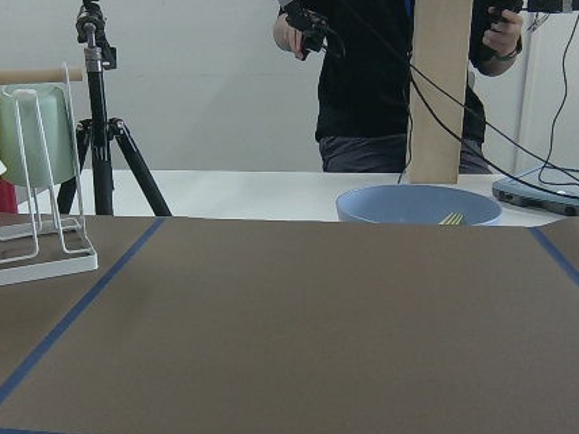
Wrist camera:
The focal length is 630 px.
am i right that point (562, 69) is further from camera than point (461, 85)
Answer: Yes.
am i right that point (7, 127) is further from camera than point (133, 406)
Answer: Yes.
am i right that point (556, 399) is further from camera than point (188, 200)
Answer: No.
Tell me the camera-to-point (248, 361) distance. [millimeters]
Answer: 410
